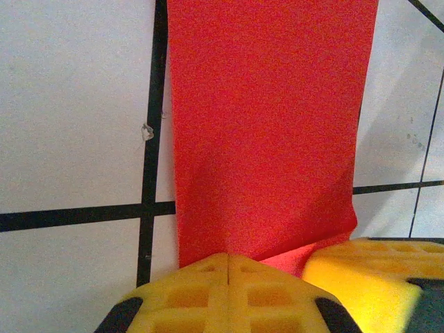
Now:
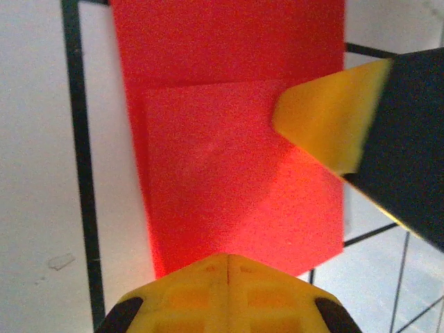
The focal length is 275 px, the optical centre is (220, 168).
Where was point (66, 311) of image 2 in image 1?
out of view
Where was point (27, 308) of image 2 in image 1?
out of view
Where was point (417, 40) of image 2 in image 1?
[406, 170]
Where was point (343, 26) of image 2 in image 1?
[353, 175]
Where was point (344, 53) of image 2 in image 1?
[352, 197]
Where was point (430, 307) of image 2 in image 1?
out of view
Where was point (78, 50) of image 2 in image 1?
[148, 255]
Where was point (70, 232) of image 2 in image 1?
out of view
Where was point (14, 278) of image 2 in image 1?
out of view
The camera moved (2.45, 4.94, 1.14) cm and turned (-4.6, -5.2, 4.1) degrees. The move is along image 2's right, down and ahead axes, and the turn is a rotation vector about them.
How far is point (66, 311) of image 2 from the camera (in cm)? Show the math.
Match in image 1: out of view, so can't triangulate
Estimated depth ≈ 8.0 cm
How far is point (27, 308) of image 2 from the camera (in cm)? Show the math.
Match in image 1: out of view, so can't triangulate
Estimated depth ≈ 7.5 cm
